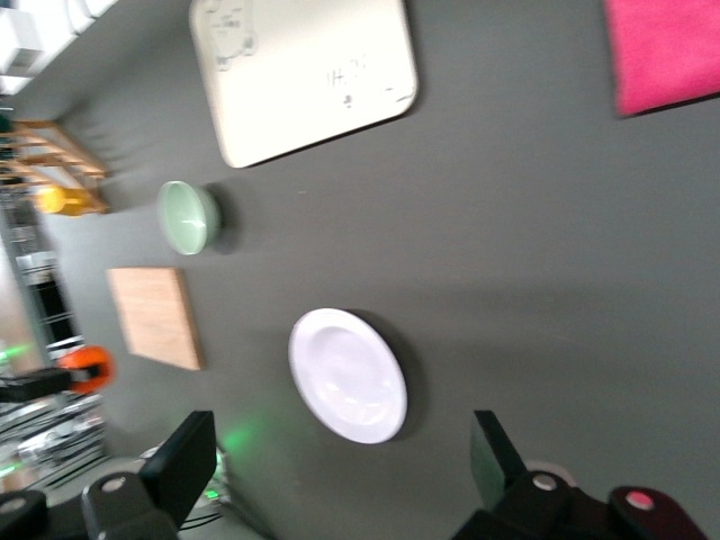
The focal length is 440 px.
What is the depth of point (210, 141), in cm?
76.2
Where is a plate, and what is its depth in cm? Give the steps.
Pixel: (345, 370)
Edge pixels: (315, 310), (380, 441)
Span in pixels = √((380 - 315)² + (441 - 310)²) = 146 px
Physical span ≈ 21.9 cm
Depth = focal length · physical span / span in pixels = 440 · 21.9 / 146 = 66.0 cm
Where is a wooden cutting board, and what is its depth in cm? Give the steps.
Pixel: (149, 295)
Edge pixels: (142, 267), (167, 362)
Span in pixels = √((167 - 142)² + (362 - 267)²) = 98 px
Physical span ≈ 24.5 cm
Depth = focal length · physical span / span in pixels = 440 · 24.5 / 98 = 110.0 cm
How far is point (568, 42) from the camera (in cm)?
40.1
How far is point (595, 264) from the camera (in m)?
0.437
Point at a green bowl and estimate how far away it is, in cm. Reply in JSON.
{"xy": [188, 210], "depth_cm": 81.3}
